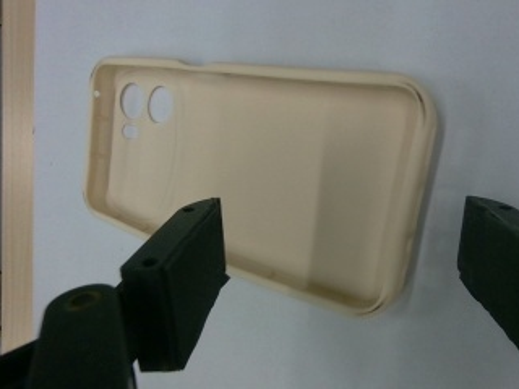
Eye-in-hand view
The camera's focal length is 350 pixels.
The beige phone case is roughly 8.3 cm across.
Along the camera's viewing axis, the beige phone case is 13.4 cm out.
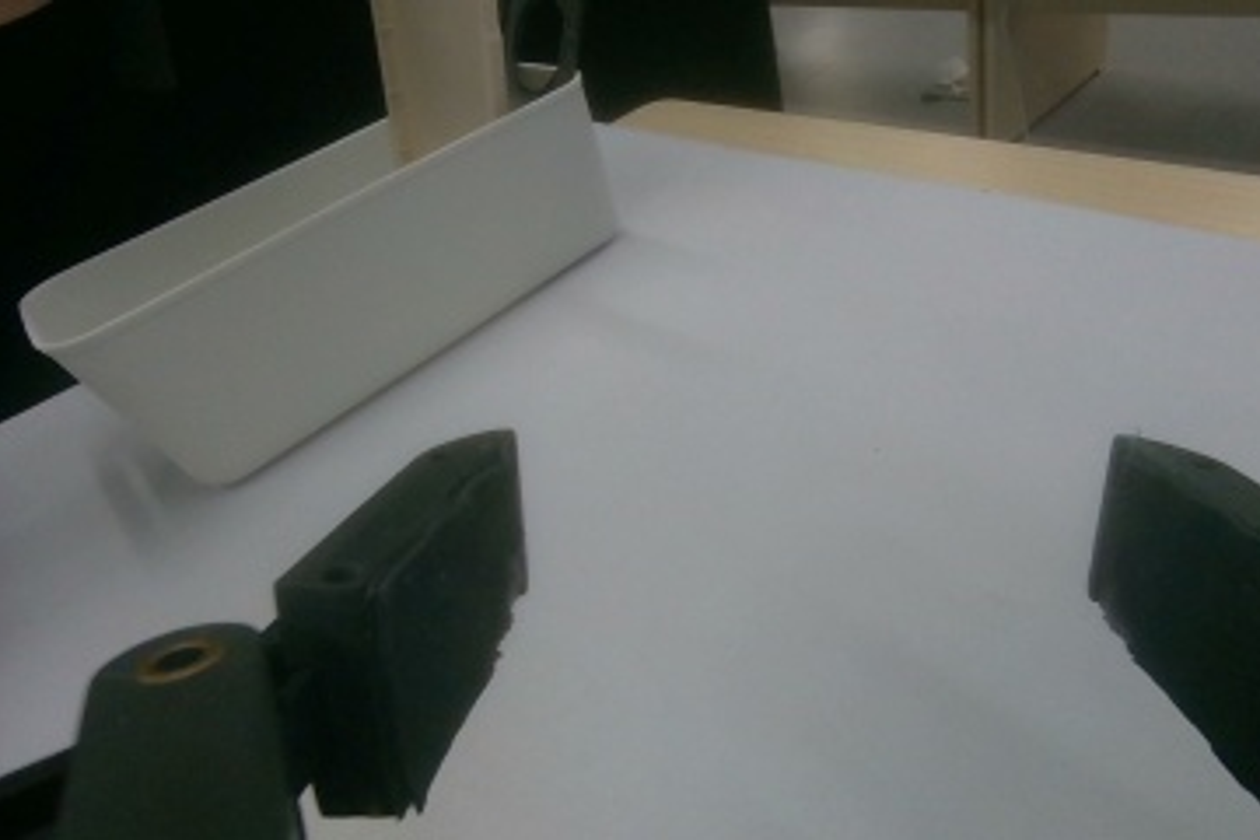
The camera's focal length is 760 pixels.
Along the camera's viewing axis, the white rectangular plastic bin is 33.5 cm out.
